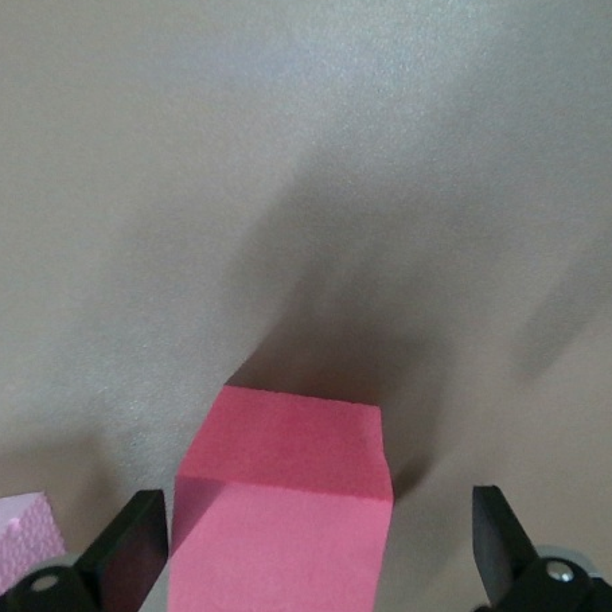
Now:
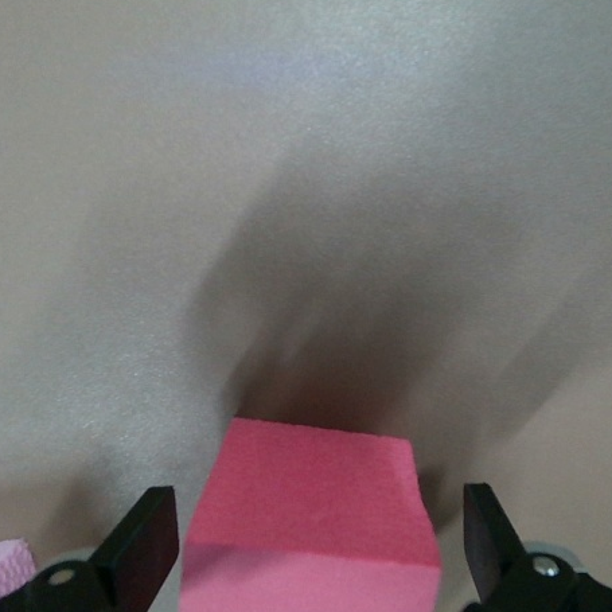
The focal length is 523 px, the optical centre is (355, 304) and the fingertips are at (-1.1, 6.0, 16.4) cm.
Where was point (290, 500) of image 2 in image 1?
[267, 448]
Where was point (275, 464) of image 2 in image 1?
[256, 421]
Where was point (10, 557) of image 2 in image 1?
[32, 507]
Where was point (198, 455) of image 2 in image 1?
[199, 419]
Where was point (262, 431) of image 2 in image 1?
[248, 396]
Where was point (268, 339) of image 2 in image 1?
[272, 324]
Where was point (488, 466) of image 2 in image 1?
[478, 446]
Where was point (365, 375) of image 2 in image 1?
[362, 358]
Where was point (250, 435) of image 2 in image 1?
[238, 398]
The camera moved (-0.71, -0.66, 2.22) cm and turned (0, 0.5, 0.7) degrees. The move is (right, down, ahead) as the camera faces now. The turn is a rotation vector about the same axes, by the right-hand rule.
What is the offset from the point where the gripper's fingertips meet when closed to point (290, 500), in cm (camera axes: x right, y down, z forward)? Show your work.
Same point in image 1: (267, 448)
Lens distortion: small
Without the rotation = (267, 448) rotated by (0, -0.5, -0.7) degrees = (264, 449)
Disparity in y = 449 − 500 = -51 px
Pixels from centre = 449 − 304 = 145 px
Depth = (focal length × move down − pixels from centre × move ahead) / disparity = (523 × (-0.66) − 145 × 2.22) / (-51) = (-345.18 − 321.9) / (-51) = -667.08 / (-51) = 13.1 cm
Right of the camera = (x − centre x) × depth / focal length = (290 − 355) × 13.1 / 523 = -1.6 cm
Down from the camera = (y − centre y) × depth / focal length = (500 − 304) × 13.1 / 523 = 4.9 cm
Offset = (right, down, depth) − fingertips = (-1.6, 4.9, 13.1) − (-1.1, 6.0, 16.4) = (-0.5, -1.1, -3.3) cm
Between the fingers? maybe
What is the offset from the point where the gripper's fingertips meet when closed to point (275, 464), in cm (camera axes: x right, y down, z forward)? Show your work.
Same point in image 1: (256, 421)
Lens distortion: small
Without the rotation = (256, 421) rotated by (0, -0.5, -0.7) degrees = (253, 422)
Disparity in y = 422 − 464 = -42 px
Pixels from centre = 422 − 304 = 118 px
Depth = (focal length × move down − pixels from centre × move ahead) / disparity = (523 × (-0.66) − 118 × 2.22) / (-42) = (-345.18 − 261.96) / (-42) = -607.14 / (-42) = 14.5 cm
Right of the camera = (x − centre x) × depth / focal length = (275 − 355) × 14.5 / 523 = -2.2 cm
Down from the camera = (y − centre y) × depth / focal length = (464 − 304) × 14.5 / 523 = 4.4 cm
Offset = (right, down, depth) − fingertips = (-2.2, 4.4, 14.5) − (-1.1, 6.0, 16.4) = (-1.1, -1.6, -1.9) cm
Between the fingers? maybe
